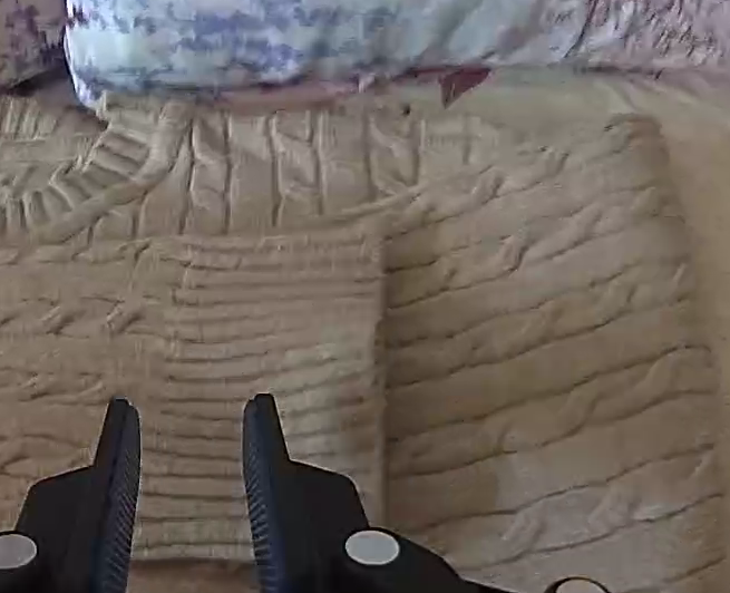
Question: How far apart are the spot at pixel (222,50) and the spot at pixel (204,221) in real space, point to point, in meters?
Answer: 0.06 meters

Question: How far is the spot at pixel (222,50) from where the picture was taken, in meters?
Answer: 0.21 meters

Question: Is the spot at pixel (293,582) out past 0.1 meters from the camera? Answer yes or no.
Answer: No

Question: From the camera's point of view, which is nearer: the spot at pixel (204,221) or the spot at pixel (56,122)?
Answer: The spot at pixel (204,221)

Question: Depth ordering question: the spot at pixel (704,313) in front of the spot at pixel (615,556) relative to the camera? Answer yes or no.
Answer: No

